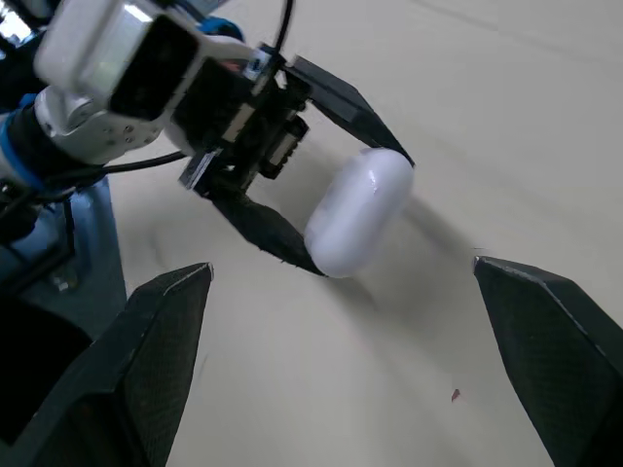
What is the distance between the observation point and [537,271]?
3.21 inches

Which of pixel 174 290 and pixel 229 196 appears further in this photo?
pixel 229 196

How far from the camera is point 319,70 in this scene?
18.4cm

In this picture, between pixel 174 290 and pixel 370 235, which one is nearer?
pixel 174 290

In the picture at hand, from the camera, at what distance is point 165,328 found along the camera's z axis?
0.230ft

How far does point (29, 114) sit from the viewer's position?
244mm

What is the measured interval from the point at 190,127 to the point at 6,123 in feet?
0.54

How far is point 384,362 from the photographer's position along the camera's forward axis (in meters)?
0.20

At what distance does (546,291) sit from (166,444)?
7.8 cm

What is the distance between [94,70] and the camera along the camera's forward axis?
14.0 cm

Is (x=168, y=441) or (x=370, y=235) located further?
(x=370, y=235)

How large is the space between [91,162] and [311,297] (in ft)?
0.61

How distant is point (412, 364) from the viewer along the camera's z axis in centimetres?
19.0

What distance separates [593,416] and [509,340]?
0.082 feet

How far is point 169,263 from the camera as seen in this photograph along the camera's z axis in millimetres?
317

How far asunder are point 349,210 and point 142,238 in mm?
267

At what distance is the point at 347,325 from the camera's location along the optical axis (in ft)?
0.72

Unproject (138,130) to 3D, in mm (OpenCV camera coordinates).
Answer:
(-128, -76, 274)

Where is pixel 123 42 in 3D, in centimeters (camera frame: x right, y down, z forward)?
(-6.9, -7.0, 13.5)

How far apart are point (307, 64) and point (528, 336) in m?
0.16

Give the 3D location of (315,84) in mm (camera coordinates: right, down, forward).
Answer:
(1, -72, 181)
